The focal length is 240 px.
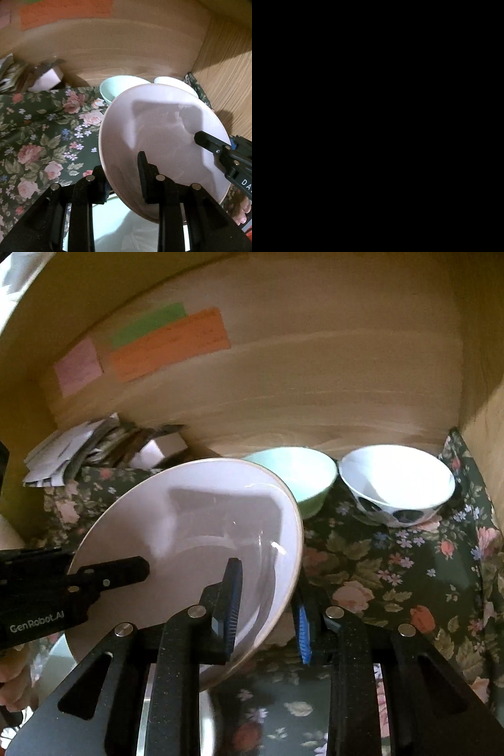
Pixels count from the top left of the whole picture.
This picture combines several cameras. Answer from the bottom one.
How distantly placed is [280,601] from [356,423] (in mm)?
291

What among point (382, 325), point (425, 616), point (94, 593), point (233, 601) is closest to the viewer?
point (233, 601)

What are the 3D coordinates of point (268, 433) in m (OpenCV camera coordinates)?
(0.024, -0.104, 0.343)

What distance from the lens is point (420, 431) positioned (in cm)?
27.0

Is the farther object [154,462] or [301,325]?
[154,462]

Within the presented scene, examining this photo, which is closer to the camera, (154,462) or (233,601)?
(233,601)

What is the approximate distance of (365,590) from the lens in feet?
0.627

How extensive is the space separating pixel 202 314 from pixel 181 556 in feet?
0.972

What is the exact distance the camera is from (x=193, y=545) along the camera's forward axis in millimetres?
166

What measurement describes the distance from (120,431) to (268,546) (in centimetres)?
35.9

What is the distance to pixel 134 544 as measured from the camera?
0.536 feet

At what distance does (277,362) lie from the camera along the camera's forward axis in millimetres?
269

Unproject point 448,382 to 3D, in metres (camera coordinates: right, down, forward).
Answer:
(0.260, -0.166, 0.207)

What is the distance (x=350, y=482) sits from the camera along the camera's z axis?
26.9cm

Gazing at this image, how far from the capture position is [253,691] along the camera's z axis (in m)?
0.140

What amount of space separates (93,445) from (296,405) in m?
0.321

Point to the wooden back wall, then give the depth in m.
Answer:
[307, 387], 0.283 m

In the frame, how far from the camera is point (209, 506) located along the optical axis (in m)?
0.166
